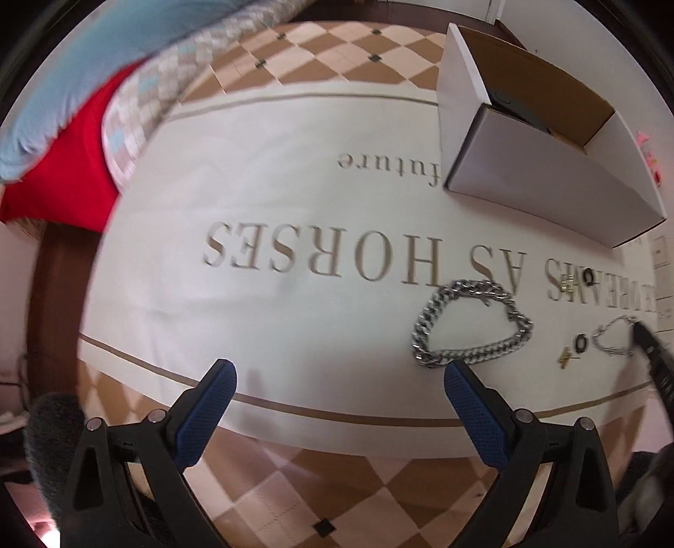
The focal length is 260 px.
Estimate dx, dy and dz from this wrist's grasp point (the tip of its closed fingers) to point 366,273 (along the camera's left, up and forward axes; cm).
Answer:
(-1.5, 4.1, 0.8)

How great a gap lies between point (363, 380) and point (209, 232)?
13.0cm

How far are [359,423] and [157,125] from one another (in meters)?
0.366

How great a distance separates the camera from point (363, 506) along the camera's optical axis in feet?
0.360

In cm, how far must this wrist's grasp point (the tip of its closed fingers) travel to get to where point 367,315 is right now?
2.5

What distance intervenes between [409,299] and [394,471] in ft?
0.320

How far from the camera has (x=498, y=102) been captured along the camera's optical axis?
94 mm

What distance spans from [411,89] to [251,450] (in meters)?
0.291

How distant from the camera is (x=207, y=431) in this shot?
7.6cm

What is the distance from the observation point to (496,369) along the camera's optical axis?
0.397 ft

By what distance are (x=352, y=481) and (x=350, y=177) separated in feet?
0.593

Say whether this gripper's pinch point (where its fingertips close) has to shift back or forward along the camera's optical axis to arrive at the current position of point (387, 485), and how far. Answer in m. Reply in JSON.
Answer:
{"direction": "back", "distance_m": 0.018}

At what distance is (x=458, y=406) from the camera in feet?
0.308

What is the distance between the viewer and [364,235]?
143mm

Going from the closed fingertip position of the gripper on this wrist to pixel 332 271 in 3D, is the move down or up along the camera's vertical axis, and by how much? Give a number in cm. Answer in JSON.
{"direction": "up", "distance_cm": 4.3}

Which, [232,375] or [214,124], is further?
[214,124]

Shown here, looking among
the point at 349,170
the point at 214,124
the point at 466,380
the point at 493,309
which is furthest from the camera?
the point at 214,124

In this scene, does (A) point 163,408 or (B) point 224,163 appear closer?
(A) point 163,408

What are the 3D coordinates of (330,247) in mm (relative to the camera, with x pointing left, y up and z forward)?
(4, 22, 143)

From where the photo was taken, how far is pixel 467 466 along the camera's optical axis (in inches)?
4.33

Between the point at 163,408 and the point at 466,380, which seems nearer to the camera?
the point at 466,380

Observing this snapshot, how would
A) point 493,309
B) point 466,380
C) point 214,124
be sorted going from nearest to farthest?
point 466,380 → point 493,309 → point 214,124

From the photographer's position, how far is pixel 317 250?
14.3cm

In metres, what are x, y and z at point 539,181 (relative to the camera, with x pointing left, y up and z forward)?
(-0.113, 0.059, 0.104)

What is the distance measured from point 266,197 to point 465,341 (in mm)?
147

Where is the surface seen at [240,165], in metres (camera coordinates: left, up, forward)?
(0.070, 0.087, 0.161)

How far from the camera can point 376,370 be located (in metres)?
0.127
